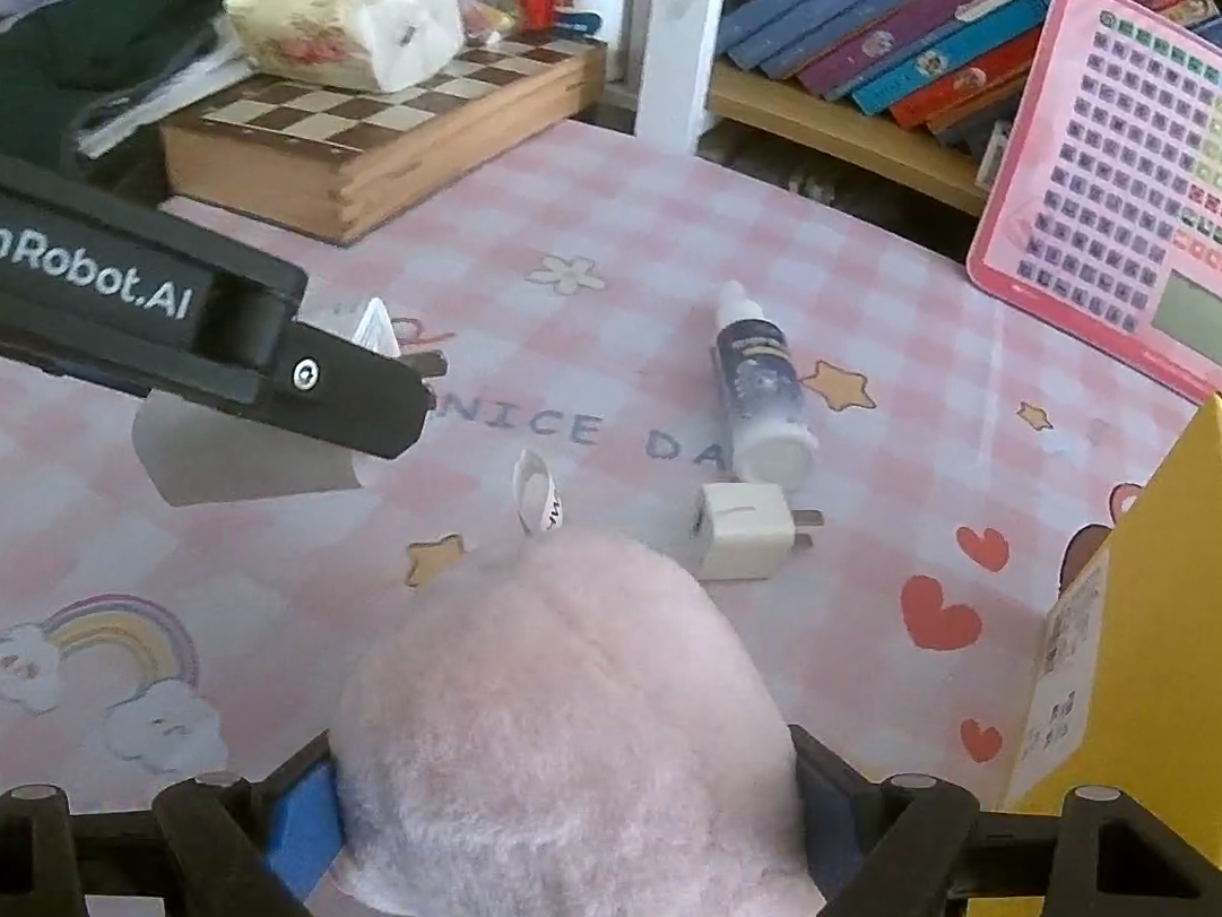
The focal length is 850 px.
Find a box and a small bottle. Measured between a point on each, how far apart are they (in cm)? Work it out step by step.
Box: at (317, 161), depth ≈ 38.3 cm
Small bottle: at (762, 390), depth ≈ 31.3 cm
Offset in the image plane ≈ 24.1 cm
Depth offset = 38.3 − 31.3 = 7.0 cm
Total distance = √(offset in the image plane² + depth offset²) = √(24.1² + 7.0²) = 25.1 cm
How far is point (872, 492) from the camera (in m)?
0.330
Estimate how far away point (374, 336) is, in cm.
17.9
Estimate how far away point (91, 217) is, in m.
0.079
